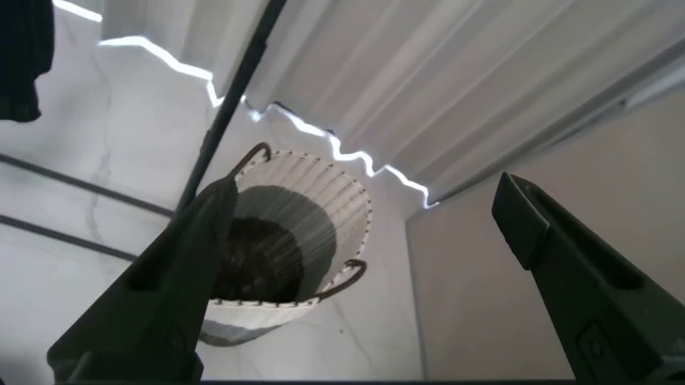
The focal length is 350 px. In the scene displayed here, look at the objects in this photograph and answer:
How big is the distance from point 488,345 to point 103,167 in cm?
134.4

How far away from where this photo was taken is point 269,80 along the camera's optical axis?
1.363 m

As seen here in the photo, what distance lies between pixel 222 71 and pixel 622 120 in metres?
1.412

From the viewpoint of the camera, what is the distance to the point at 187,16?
4.019ft

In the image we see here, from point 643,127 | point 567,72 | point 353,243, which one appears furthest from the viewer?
point 567,72

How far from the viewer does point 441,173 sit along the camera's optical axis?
1.752 meters

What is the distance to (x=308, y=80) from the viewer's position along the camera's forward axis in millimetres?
1408

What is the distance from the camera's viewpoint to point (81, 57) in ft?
3.800

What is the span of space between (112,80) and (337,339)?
3.820 feet

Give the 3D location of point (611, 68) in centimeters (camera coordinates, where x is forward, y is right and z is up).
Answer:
(120.7, 96.5, 42.8)

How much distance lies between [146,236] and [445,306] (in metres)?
1.069

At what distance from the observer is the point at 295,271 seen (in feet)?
3.465

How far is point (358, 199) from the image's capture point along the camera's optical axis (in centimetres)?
94.1

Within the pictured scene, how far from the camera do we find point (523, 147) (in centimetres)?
148.3

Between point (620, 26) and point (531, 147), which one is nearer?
point (620, 26)

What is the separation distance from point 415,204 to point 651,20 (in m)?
1.070

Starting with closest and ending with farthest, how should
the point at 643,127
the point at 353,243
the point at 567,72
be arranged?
the point at 353,243, the point at 643,127, the point at 567,72

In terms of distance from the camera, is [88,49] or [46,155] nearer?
[46,155]

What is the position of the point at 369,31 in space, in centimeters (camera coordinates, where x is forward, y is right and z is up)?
(121.4, 10.9, 55.7)

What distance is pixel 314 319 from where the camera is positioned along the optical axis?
3.732 feet

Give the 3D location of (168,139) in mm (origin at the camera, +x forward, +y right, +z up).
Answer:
(1190, -585, 175)

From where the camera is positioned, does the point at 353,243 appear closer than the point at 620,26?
Yes

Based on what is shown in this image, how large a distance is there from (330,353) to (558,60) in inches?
50.34
